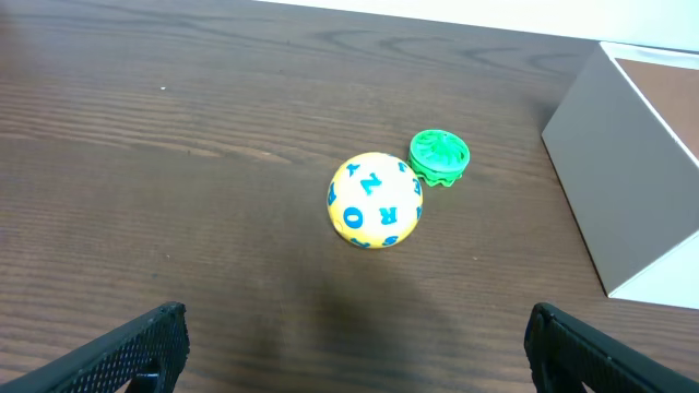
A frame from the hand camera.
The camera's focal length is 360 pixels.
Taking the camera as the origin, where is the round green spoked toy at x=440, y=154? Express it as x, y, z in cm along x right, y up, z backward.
(7.6, 3.7, -30.4)

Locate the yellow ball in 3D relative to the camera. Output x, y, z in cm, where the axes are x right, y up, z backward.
(1.4, 0.3, -21.7)

